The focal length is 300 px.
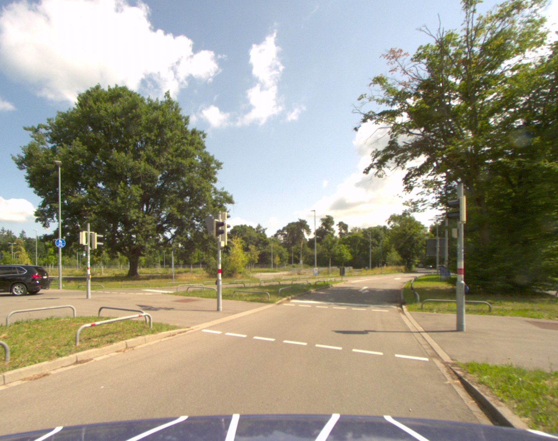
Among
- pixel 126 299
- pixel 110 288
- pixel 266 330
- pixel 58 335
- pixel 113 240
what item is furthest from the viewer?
pixel 113 240

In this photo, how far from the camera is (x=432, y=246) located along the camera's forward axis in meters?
41.2

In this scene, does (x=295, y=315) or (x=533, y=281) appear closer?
(x=295, y=315)

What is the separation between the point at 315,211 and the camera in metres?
39.6

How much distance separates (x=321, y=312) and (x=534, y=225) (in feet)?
36.7

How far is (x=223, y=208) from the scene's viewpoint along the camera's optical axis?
1187 inches

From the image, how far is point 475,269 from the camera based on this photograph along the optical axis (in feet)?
49.9

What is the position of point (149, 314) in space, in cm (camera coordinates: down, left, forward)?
(315, 444, 916)

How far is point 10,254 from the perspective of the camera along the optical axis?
52.8 meters

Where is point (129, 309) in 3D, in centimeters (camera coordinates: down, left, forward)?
(328, 562, 1002)

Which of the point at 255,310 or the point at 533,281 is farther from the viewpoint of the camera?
the point at 533,281

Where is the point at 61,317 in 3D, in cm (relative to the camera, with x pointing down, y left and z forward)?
(299, 693, 813)

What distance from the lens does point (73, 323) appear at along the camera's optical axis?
6.98m

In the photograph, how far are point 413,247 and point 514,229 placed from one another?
199ft

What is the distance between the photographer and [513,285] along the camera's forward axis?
14.1 metres

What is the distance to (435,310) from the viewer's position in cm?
1142

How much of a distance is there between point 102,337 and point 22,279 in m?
12.7

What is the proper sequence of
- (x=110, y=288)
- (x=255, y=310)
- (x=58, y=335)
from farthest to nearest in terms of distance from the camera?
(x=110, y=288), (x=255, y=310), (x=58, y=335)

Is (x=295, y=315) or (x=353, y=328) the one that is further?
(x=295, y=315)

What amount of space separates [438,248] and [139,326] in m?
40.8

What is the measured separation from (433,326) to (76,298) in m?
15.8

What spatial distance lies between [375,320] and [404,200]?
14014 mm

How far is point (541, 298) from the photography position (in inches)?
555
